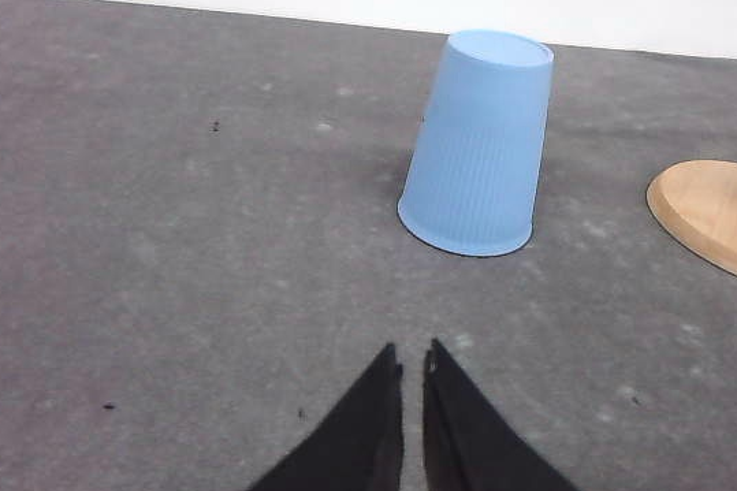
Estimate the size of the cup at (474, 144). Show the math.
Actual size ≈ 12.7 cm
Endpoints: (460, 254), (489, 30)
Size in the image = √((489 - 460)² + (254 - 30)²) = 226 px
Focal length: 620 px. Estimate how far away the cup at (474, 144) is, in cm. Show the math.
Depth = focal length · actual size / size in the image = 620 · 12.7 / 226 = 34.8 cm
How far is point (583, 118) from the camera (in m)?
0.561
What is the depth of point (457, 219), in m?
0.352
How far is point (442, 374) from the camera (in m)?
0.111
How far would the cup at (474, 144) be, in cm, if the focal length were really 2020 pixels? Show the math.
Depth = focal length · actual size / size in the image = 2020 · 12.7 / 226 = 113.5 cm
